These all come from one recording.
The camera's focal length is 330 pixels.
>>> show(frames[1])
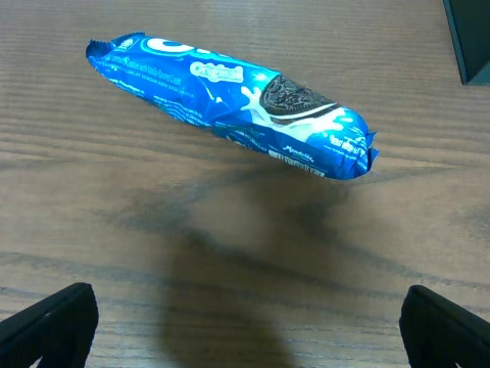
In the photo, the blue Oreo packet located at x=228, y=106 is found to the left of the gripper.
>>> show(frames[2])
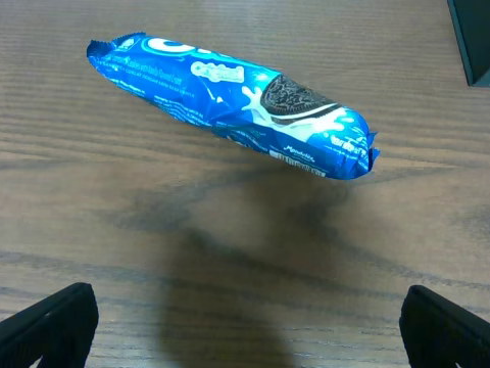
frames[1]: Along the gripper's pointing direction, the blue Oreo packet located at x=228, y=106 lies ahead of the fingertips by 12.4 centimetres.
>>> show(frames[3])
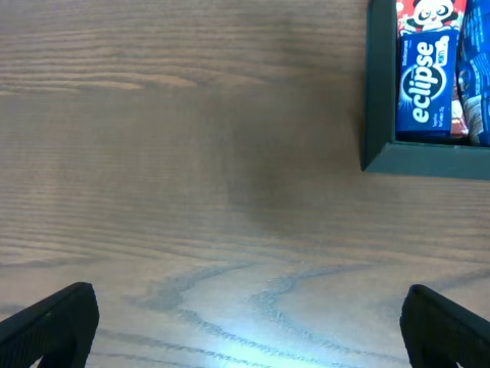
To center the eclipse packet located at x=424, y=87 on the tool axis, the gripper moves 13.3 centimetres right and 2.9 centimetres up.
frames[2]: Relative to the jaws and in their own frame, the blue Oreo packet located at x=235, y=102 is 0.6 centimetres left, 3.0 centimetres up and 12.3 centimetres forward.
